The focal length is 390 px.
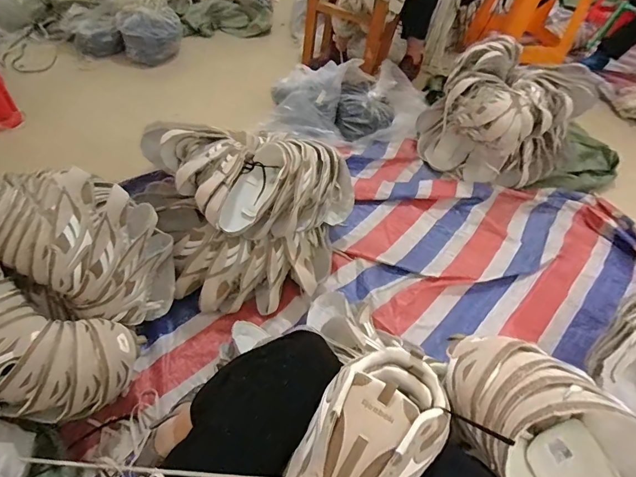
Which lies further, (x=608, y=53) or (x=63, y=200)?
(x=608, y=53)

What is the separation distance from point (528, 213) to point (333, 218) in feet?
2.185

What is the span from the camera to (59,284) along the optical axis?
0.689 meters

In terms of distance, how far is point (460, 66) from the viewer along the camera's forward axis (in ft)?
4.132

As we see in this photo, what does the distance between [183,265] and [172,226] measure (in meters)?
0.131

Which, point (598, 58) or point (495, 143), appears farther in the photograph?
point (598, 58)

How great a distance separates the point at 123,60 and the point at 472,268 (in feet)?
5.019

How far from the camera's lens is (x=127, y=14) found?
1472mm

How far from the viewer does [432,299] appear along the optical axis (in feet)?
3.420

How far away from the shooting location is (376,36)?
1440mm

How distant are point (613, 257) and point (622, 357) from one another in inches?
19.26

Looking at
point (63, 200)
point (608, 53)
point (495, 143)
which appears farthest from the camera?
point (608, 53)

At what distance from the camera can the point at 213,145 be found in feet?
2.936

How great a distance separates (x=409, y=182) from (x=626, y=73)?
149.8 centimetres

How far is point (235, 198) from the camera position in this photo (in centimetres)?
90.7

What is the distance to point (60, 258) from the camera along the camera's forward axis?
664mm

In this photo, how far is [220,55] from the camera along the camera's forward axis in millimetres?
1851

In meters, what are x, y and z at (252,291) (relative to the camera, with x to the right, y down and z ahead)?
(-0.165, 0.129, 0.937)

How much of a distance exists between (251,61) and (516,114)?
1331mm

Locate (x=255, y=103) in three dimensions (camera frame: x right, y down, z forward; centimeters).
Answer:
(-34.9, -73.7, 208.7)

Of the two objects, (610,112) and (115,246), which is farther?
(610,112)

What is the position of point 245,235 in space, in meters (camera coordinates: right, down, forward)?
(-0.171, -0.007, 0.885)

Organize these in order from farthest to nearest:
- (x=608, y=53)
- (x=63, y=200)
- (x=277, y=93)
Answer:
1. (x=608, y=53)
2. (x=277, y=93)
3. (x=63, y=200)
